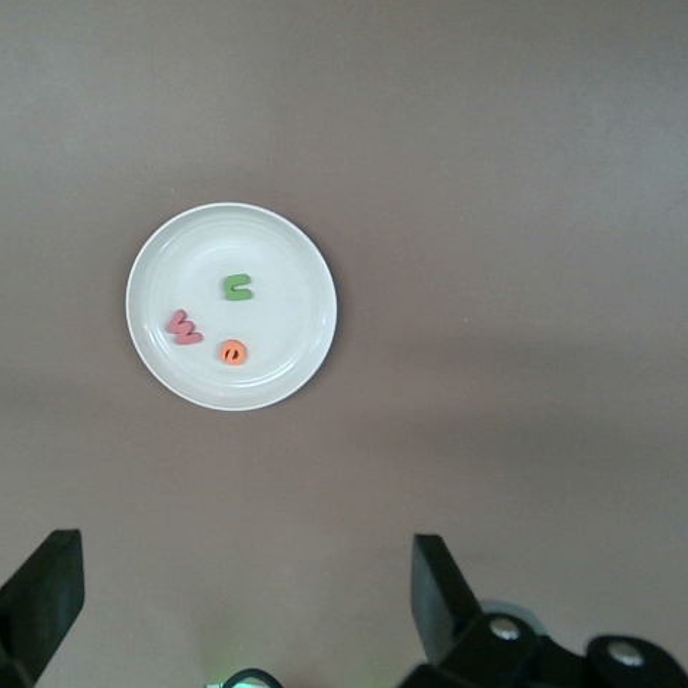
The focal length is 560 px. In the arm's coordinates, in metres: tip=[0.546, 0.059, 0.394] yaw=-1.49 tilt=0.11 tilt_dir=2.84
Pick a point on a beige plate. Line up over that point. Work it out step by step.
Beige plate: pixel (286, 296)
Going straight down, the gripper lands at: (291, 314)
Offset right in the image ≈ -0.005 m
Offset up in the image ≈ 0.017 m
Image right, in the arm's axes = (cos(yaw), sin(yaw)) = (cos(-1.49), sin(-1.49)) = (0.081, -0.997)
Image up, in the arm's axes = (-sin(yaw), cos(yaw)) = (0.997, 0.081)
Move = offset right × image right + offset up × image up = -0.005 × (0.081, -0.997) + 0.017 × (0.997, 0.081) = (0.017, 0.006) m
Target = tip + move = (0.546, 0.059) + (0.017, 0.006) = (0.563, 0.065) m
Distance to move = √(0.017² + 0.006²) = 0.018 m
Lined up before moving (within 0.02 m)? 0.018 < 0.02, so yes
